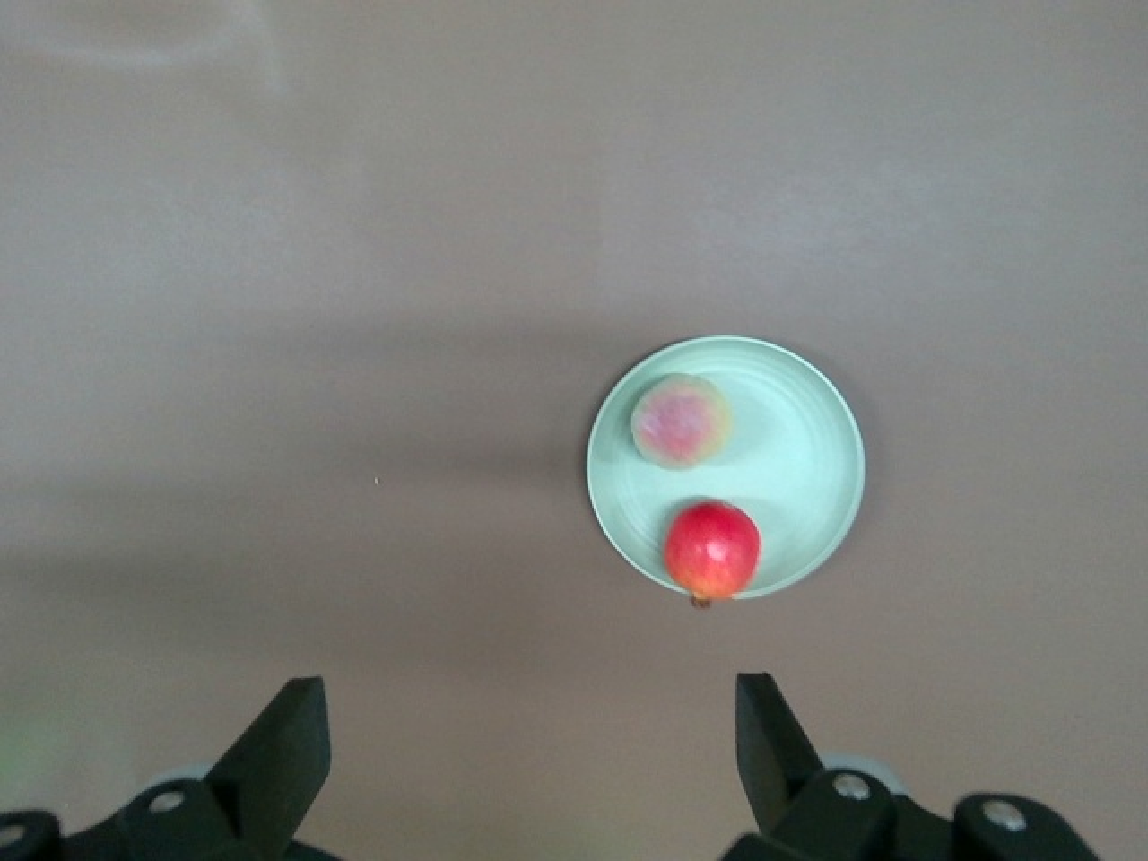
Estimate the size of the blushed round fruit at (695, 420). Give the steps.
True size ≈ 7.6 cm
Edges: (632, 420), (730, 420)
Size in pixels = 730 - 632 = 98 px
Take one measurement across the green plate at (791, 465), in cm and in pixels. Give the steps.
True size ≈ 22.7 cm
Edges: (587, 452), (864, 479)
Size in pixels = √((864 - 587)² + (479 - 452)²) = 278 px
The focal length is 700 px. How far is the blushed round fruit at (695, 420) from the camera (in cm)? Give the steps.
Distance = focal length × true size / size in pixels = 700 × 7.6 / 98 = 54.3 cm
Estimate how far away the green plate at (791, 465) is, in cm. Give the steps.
Distance = focal length × true size / size in pixels = 700 × 22.7 / 278 = 57.2 cm
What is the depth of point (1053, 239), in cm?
51.5
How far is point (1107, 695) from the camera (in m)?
0.579
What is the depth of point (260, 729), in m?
0.124
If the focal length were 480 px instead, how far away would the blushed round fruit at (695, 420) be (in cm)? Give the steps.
Distance = focal length × true size / size in pixels = 480 × 7.6 / 98 = 37.2 cm
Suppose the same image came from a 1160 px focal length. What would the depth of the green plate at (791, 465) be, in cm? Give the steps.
Distance = focal length × true size / size in pixels = 1160 × 22.7 / 278 = 94.7 cm
